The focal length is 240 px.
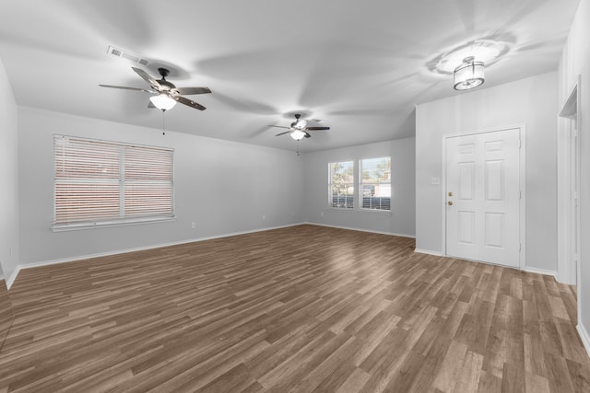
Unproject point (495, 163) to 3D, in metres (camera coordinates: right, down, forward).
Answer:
(3.05, -0.50, 3.60)

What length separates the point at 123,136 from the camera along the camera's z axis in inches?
191

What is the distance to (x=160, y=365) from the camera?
1626mm

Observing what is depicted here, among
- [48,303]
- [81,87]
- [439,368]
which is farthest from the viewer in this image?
[81,87]

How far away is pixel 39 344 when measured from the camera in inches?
74.0

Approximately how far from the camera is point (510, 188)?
3.49 metres

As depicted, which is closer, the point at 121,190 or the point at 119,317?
the point at 119,317

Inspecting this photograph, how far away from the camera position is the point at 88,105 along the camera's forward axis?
3.83m

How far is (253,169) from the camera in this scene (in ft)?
23.5

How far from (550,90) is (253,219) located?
21.3 ft

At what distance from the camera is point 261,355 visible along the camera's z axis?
67.7 inches

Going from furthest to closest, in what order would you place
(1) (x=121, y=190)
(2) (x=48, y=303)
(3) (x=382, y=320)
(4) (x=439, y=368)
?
1. (1) (x=121, y=190)
2. (2) (x=48, y=303)
3. (3) (x=382, y=320)
4. (4) (x=439, y=368)

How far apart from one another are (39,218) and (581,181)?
7.04 m

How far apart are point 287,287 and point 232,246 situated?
2643 millimetres

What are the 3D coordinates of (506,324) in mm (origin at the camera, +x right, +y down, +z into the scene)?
(1875, 1135, 2096)

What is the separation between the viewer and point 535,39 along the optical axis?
2.37 m

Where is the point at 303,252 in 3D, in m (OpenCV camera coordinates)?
(0.17, 1.10, 4.62)

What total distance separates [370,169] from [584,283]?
5563 mm

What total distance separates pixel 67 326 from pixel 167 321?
88cm

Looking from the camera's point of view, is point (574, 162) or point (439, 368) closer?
point (439, 368)

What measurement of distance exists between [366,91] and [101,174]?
16.7 feet

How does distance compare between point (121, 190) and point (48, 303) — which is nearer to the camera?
point (48, 303)

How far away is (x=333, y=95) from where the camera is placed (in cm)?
361
